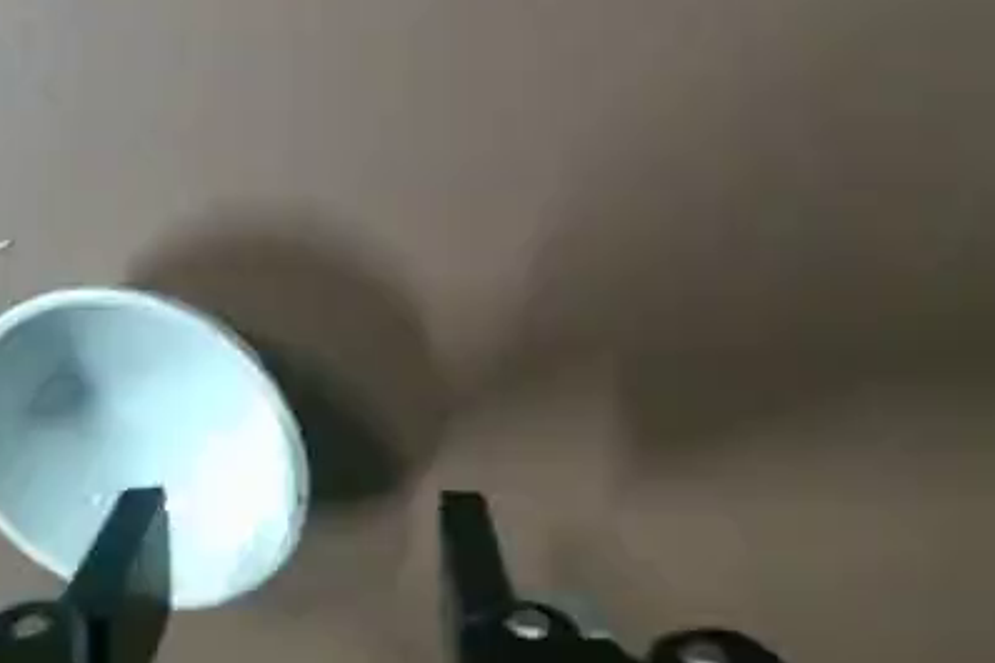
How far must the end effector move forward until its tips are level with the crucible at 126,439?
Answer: 0.030 metres
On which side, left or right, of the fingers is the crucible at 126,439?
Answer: left
